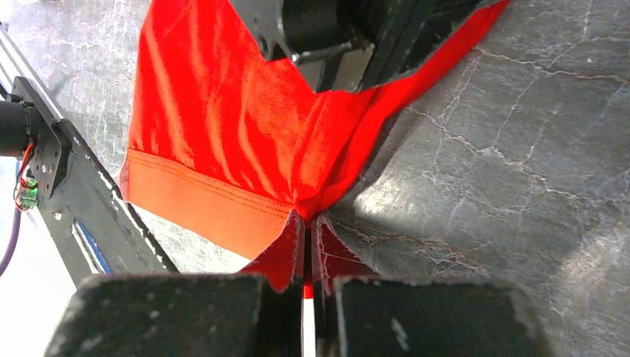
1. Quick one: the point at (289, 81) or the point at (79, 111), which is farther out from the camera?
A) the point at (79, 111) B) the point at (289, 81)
A
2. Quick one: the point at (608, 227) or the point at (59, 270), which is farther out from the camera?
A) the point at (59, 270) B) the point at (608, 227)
A
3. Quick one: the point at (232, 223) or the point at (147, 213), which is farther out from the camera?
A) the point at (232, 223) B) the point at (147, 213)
B
